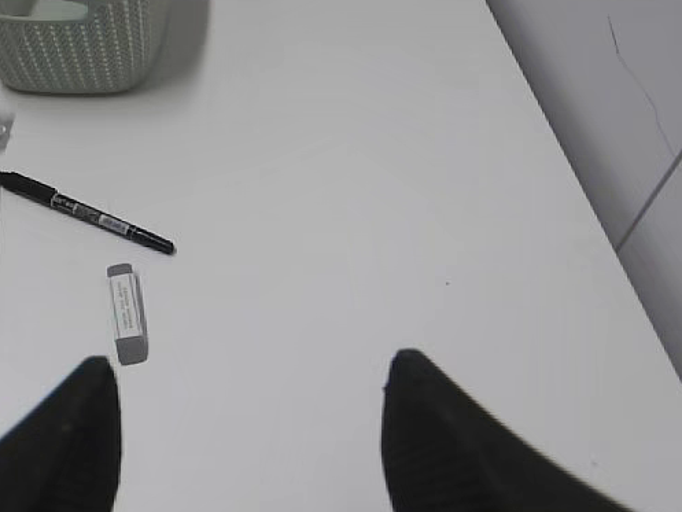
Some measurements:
If the camera panned right, would the basket near 56,25's distance from the centre of the view grow?
Yes.

Is the basket near 56,25 lost if only the right half of the frame is kept?
Yes.

